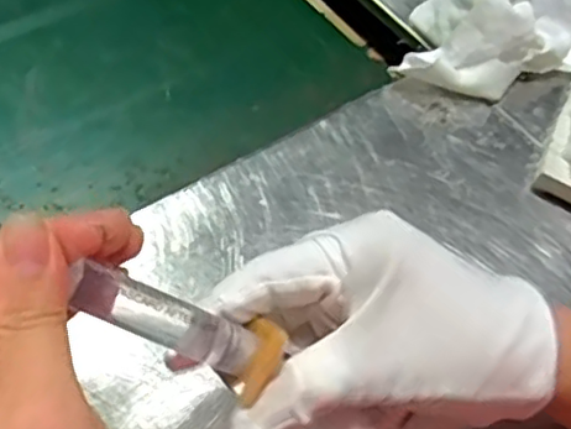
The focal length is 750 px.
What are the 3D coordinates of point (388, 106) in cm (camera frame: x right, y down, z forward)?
(6.2, -6.4, 45.0)

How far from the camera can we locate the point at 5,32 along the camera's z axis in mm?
499

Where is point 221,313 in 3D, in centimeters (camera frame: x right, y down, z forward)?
(-2.3, 3.5, 26.7)

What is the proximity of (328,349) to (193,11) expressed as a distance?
34.0 cm

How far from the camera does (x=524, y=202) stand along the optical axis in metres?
0.419

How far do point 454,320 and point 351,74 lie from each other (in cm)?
27.6

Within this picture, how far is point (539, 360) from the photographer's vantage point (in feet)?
0.888

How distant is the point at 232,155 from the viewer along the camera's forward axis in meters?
0.457

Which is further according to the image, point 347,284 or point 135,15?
point 135,15

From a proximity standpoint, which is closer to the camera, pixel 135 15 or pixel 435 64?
pixel 435 64

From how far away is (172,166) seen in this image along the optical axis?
1.475ft

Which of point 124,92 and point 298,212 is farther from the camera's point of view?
point 124,92

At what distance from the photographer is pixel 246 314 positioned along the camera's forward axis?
27.0cm

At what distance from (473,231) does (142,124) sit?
0.684ft

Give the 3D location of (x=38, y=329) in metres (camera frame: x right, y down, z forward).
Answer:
(-0.072, 0.033, 0.219)

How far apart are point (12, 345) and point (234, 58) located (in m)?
0.326

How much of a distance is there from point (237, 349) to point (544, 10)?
315mm

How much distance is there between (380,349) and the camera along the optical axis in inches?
10.20

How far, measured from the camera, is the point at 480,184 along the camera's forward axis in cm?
42.0

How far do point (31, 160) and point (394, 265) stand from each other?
26.8 centimetres

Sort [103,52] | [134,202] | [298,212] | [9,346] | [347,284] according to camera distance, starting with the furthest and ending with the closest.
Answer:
[103,52]
[134,202]
[298,212]
[347,284]
[9,346]

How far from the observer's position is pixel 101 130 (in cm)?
45.9

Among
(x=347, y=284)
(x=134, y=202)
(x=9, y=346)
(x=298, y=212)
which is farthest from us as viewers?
(x=134, y=202)
